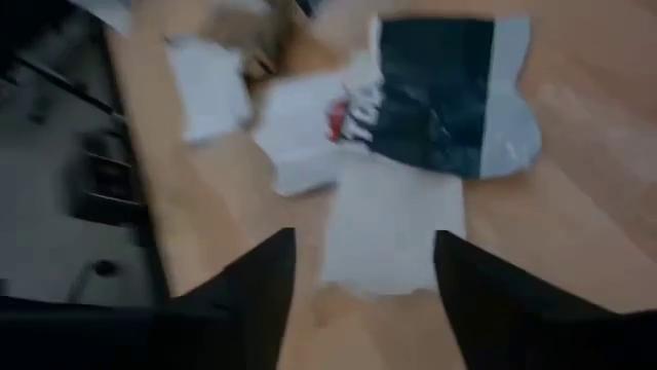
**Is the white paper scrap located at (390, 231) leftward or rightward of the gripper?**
right

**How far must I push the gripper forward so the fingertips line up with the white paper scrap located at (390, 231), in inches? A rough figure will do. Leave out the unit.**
2

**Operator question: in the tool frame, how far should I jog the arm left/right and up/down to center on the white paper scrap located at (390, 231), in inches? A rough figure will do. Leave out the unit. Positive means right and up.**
[1, -1]

